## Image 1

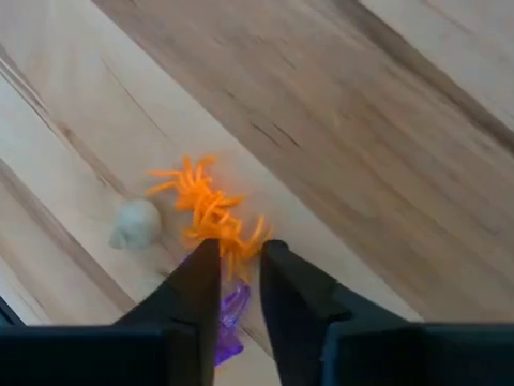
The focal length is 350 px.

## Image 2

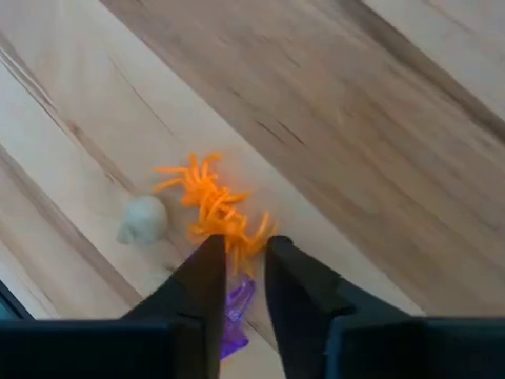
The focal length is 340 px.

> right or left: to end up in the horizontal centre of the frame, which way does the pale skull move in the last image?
Right
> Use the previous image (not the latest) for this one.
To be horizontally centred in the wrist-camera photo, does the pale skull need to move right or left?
Right
